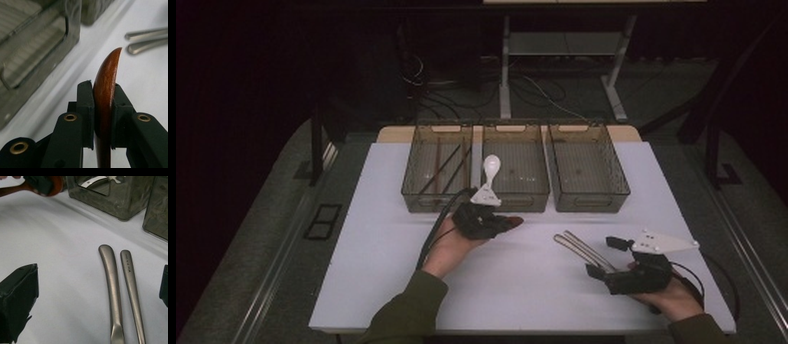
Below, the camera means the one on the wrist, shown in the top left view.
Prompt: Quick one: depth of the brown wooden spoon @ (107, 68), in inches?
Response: ~3.3 inches.

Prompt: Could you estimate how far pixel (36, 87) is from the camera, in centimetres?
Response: ~15.8 centimetres.

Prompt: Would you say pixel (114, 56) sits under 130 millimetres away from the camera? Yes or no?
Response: Yes.

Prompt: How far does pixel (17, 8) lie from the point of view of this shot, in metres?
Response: ~0.229 metres.

